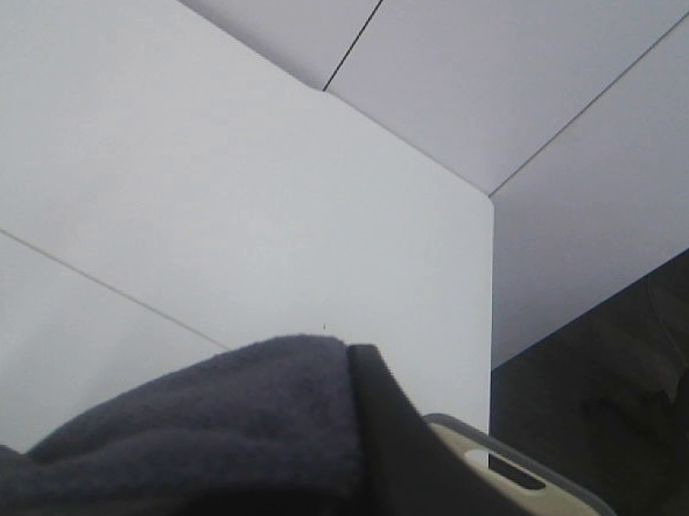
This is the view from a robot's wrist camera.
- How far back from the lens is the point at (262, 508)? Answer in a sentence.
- The depth is 0.066 m.
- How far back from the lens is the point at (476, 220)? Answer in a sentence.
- The depth is 1.090 m.
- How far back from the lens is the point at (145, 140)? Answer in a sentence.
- The depth is 0.785 m.
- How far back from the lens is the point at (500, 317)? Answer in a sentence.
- The depth is 1.383 m.
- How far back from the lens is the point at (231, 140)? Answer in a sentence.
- The depth is 0.871 m.
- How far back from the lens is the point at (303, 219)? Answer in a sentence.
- The depth is 0.856 m.
